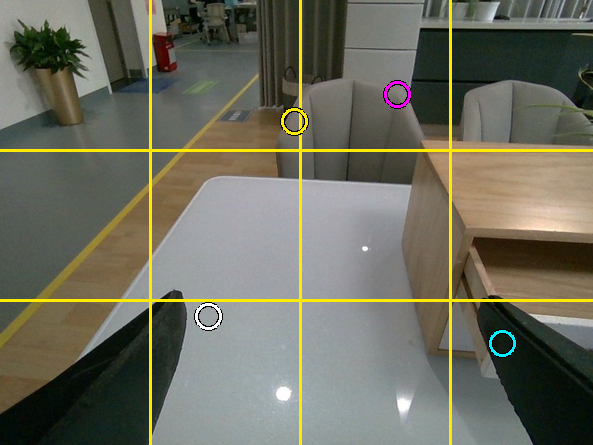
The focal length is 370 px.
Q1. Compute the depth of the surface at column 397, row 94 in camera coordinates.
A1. That's 993 millimetres.

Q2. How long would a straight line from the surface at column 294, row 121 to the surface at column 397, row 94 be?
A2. They're about 290 millimetres apart.

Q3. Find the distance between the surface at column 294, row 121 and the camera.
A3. It's roughly 992 millimetres from the lens.

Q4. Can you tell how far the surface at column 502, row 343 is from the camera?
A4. That's 90 millimetres.

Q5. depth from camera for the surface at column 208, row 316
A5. About 574 millimetres from the camera.

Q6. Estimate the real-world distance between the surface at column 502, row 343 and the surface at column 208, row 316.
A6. That's roughly 531 millimetres.

